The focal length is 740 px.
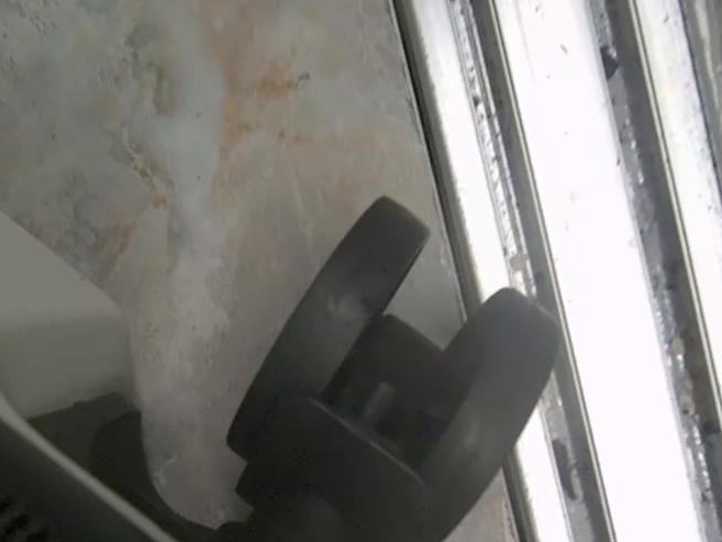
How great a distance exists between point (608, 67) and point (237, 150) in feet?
0.294

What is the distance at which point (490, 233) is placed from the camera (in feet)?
0.602

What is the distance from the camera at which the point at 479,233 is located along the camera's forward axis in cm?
18.4

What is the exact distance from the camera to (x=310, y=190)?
0.617 feet

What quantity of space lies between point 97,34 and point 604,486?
0.164 metres

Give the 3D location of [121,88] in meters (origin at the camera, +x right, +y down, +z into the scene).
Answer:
(-0.061, -0.041, 0.193)

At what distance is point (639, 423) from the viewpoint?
17.7 centimetres

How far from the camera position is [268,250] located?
187mm

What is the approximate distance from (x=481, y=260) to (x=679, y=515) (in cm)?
7.5

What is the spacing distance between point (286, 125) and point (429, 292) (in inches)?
2.06

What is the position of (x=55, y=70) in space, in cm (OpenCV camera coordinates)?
(-7.9, -4.6, 19.5)

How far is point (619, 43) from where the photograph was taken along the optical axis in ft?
0.606

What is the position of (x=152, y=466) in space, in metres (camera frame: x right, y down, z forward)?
(-0.055, 0.048, 0.184)

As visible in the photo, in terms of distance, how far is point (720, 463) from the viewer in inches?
6.89

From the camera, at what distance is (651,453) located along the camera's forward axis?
0.579 ft

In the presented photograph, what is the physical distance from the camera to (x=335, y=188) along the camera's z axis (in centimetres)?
18.8
